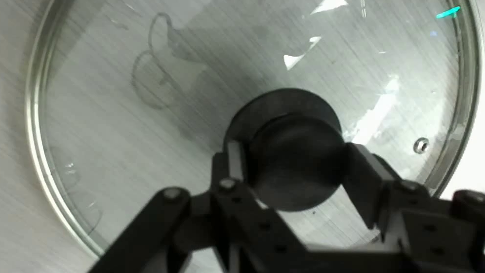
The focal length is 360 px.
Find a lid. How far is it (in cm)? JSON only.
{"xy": [186, 29], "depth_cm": 19.0}
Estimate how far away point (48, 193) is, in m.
0.204
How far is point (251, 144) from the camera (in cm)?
16.2
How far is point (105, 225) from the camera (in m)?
0.221
